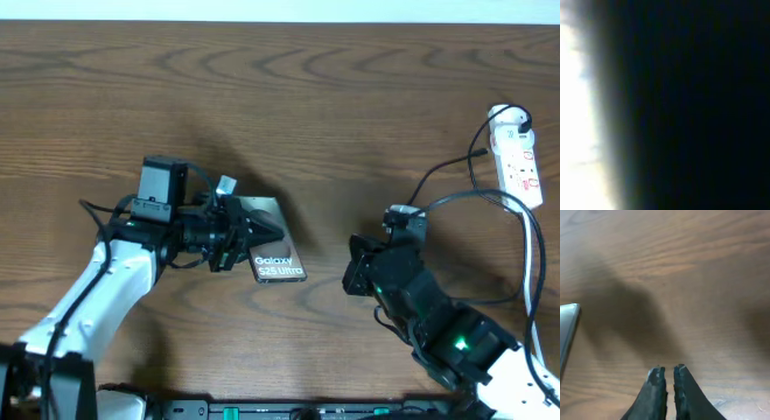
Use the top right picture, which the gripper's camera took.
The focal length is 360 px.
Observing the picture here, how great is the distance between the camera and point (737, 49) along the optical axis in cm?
9.7

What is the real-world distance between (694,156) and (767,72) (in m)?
0.033

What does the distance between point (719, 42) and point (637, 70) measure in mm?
27

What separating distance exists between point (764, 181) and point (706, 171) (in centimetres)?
1.7

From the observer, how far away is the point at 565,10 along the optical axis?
0.192 meters

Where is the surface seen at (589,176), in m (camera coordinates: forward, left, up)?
(0.297, 0.054, -0.054)

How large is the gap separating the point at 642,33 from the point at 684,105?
0.024 metres

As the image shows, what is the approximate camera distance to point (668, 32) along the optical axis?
4.10 inches

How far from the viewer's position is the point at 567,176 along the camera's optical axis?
0.899 ft

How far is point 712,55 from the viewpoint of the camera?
10.0 centimetres

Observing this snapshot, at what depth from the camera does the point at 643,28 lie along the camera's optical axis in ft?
0.356

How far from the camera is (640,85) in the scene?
113 millimetres

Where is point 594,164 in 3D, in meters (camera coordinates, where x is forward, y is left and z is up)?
(0.292, 0.050, -0.045)

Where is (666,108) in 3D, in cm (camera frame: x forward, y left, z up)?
(10.9, -0.1, -0.1)

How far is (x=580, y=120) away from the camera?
9.84 inches

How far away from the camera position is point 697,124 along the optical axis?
104 mm
